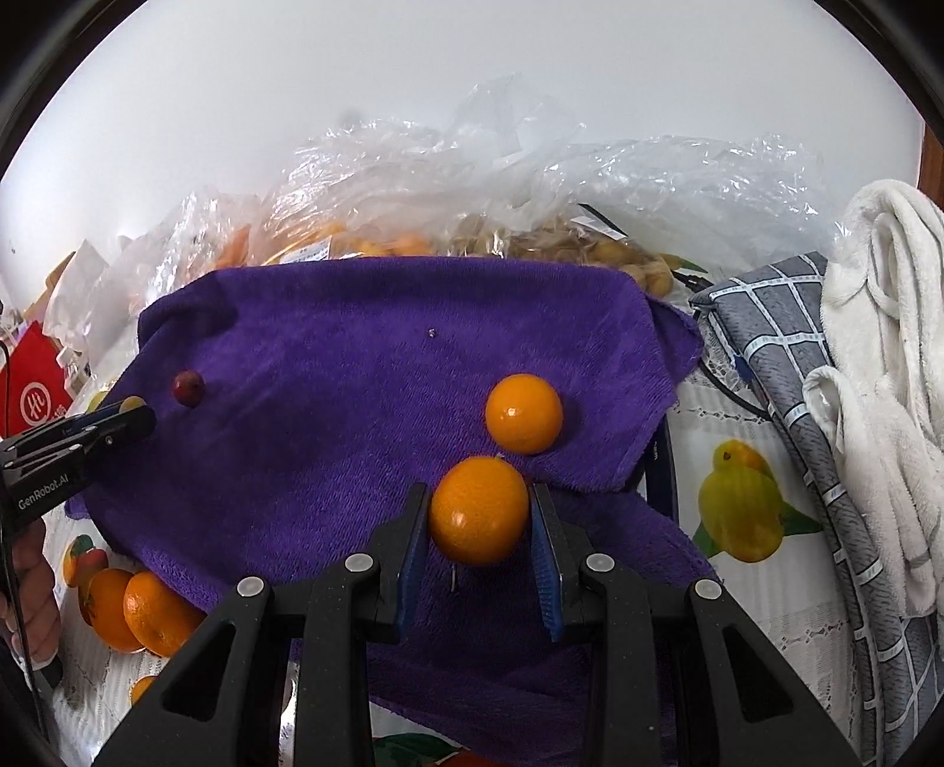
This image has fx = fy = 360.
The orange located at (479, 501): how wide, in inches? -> About 1.1 in
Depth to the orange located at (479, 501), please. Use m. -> About 0.100 m
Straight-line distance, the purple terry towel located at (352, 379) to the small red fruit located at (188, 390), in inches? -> About 4.5 in
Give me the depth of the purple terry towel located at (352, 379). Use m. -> About 0.187 m
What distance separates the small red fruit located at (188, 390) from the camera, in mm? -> About 173 mm
